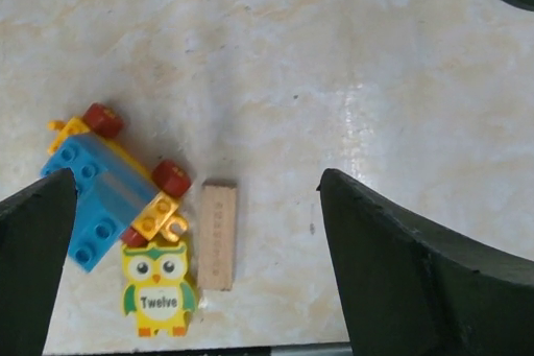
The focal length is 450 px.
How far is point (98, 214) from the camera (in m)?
0.22
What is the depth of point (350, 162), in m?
0.32
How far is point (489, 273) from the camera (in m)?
0.07
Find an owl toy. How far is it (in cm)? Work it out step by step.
Location: (159, 293)
Edges: (157, 244), (160, 330)
Size in pixels = √((160 − 157)² + (330 − 244)²) = 86 px
Actual size ≈ 6.2 cm
Depth = focal length × actual size / size in pixels = 450 × 6.2 / 86 = 32.4 cm
